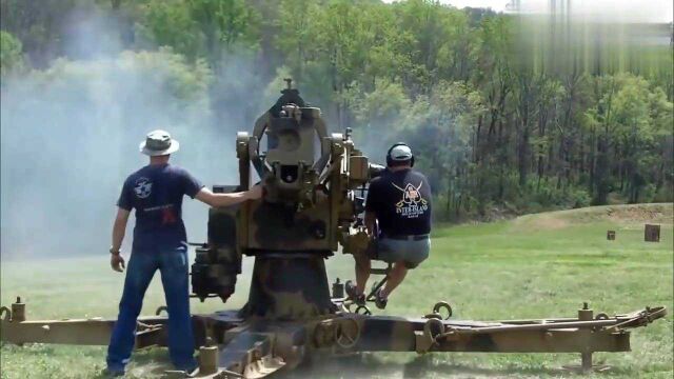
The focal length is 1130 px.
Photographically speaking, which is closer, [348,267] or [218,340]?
[218,340]

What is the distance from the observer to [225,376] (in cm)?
522

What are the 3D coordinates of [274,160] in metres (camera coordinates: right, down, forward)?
(-0.36, -0.16, 6.38)

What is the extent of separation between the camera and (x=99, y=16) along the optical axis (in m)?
24.2

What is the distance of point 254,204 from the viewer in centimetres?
680

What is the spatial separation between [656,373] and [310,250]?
239cm

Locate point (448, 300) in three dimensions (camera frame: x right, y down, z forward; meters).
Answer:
(1.12, 1.12, 11.39)

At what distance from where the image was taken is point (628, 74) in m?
11.1

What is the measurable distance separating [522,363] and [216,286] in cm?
218

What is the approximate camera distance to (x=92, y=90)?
1024 inches

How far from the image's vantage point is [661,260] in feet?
53.9

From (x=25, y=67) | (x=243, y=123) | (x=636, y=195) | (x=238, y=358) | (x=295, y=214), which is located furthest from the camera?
(x=25, y=67)

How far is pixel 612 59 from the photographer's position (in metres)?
10.1

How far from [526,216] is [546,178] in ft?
2.81

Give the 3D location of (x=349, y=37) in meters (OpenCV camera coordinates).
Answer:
(0.11, -1.44, 10.67)

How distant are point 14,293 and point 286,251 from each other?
24.0 feet

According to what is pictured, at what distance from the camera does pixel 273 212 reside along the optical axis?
6805mm

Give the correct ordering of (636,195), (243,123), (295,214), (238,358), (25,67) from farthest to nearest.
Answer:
(25,67) → (243,123) → (636,195) → (295,214) → (238,358)

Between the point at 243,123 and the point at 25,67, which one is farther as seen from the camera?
the point at 25,67

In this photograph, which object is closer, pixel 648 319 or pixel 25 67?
pixel 648 319

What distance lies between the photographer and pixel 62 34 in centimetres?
2509

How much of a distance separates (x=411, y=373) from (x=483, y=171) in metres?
5.28

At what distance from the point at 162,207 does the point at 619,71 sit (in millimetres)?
5875
